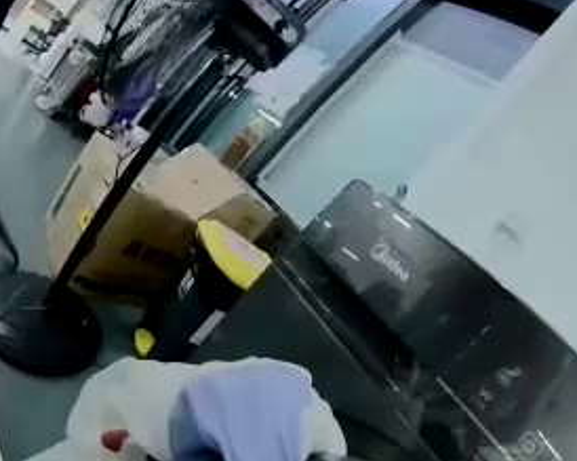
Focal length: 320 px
[INFO] far object pixel (300, 150) vs pixel (375, 148): pixel (300, 150)
[INFO] far object pixel (538, 424) vs pixel (554, 278): pixel (554, 278)
[INFO] far object pixel (100, 209) vs pixel (175, 211): pixel (175, 211)
[INFO] pixel (312, 108) distance to camera: 192 cm
